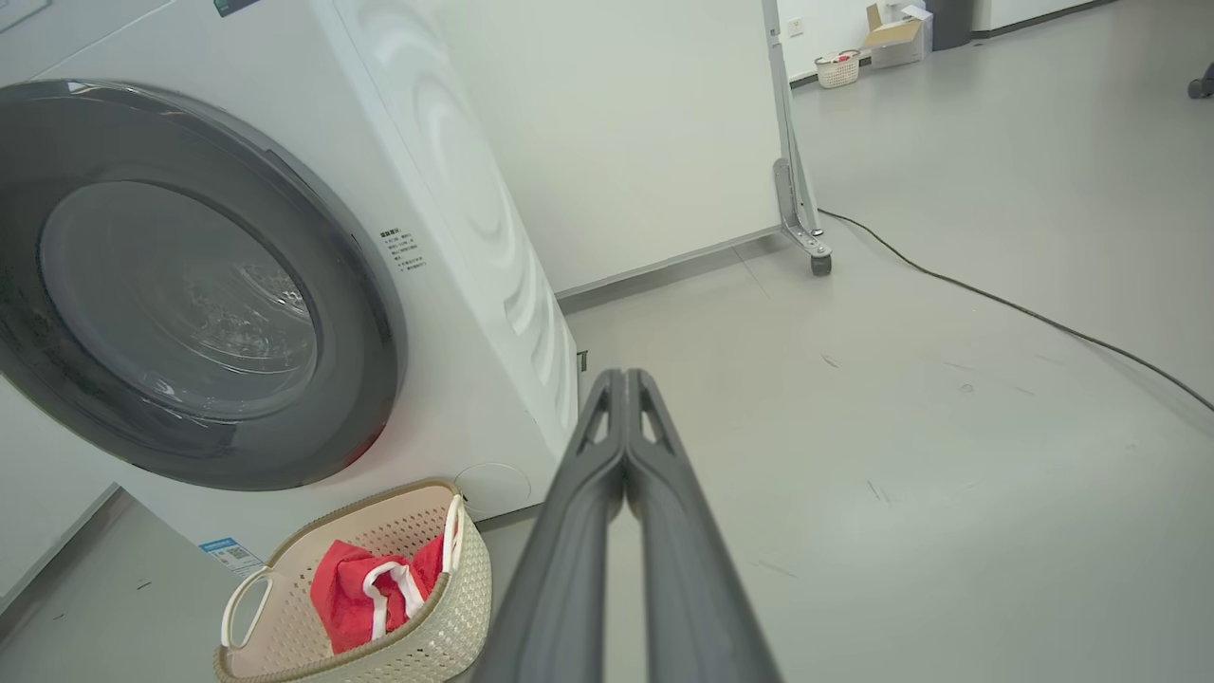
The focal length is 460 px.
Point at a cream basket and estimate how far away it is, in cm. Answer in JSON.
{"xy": [390, 523], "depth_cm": 66.4}
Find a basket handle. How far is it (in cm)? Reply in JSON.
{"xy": [229, 643], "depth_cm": 51.7}
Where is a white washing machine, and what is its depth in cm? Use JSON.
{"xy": [285, 328], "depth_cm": 55.7}
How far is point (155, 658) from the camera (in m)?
0.750
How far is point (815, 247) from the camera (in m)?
1.019
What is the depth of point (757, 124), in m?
0.987
